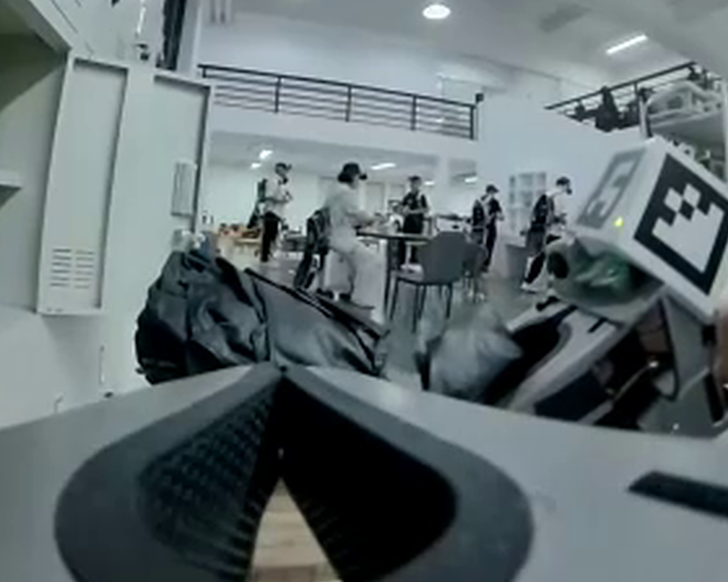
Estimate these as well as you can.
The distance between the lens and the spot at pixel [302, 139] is 11.1 ft.
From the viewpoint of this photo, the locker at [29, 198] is 1.5 ft away.
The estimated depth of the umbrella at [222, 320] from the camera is 0.6 ft.
